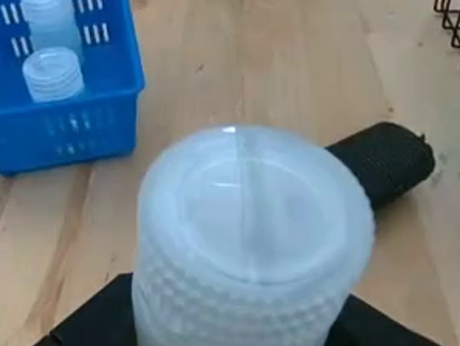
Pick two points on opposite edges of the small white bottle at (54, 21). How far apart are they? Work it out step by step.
Actual size: about 3.0 cm
Opposite edges: (30, 27), (72, 17)
Size in pixels = sqrt((72 - 30)^2 + (27 - 17)^2) = 43 px
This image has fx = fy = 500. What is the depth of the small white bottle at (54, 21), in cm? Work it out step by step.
Distance = focal length * actual size / size in pixels = 500 * 3.0 / 43 = 34.9 cm
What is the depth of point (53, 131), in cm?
28.4
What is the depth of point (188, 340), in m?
0.07
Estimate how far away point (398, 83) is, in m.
0.34
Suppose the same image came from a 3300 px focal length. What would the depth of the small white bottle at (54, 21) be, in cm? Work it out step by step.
Distance = focal length * actual size / size in pixels = 3300 * 3.0 / 43 = 230.2 cm
